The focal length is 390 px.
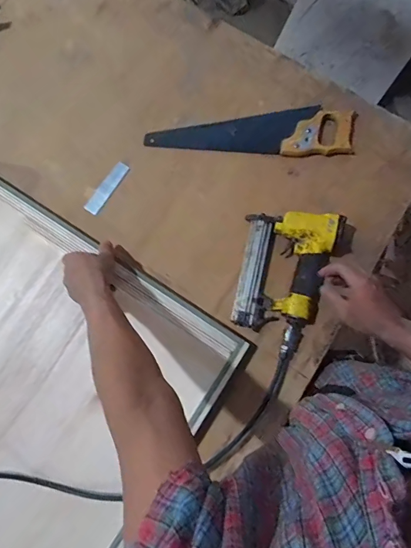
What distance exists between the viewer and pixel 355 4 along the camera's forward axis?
1.489 metres

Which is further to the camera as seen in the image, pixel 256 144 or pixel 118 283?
pixel 256 144

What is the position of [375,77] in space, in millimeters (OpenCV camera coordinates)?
(728, -843, 1667)

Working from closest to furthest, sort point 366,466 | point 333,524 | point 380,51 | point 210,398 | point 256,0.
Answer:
1. point 333,524
2. point 366,466
3. point 210,398
4. point 380,51
5. point 256,0

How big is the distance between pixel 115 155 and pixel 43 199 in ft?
0.539

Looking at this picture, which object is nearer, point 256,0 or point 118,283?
point 118,283

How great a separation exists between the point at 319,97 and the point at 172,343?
574 mm

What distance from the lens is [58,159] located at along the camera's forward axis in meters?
0.778

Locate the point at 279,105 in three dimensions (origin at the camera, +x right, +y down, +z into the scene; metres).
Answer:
(0.150, -0.343, 0.794)

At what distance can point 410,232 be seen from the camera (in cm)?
151.6

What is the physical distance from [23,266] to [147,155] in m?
0.315

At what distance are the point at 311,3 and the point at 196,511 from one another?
1.846m

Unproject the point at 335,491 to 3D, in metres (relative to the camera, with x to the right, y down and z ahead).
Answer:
(0.094, 0.157, 0.281)

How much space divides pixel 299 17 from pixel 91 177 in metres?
1.306

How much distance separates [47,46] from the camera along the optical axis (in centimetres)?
81.9

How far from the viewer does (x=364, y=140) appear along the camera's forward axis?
2.545 ft

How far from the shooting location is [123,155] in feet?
2.534

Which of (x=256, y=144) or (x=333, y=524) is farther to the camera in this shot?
(x=256, y=144)

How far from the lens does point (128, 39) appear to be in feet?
2.651

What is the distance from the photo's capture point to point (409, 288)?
1460 millimetres

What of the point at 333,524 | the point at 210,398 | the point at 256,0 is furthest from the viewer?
the point at 256,0

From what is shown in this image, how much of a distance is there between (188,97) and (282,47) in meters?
1.162

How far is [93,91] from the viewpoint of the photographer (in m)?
0.798
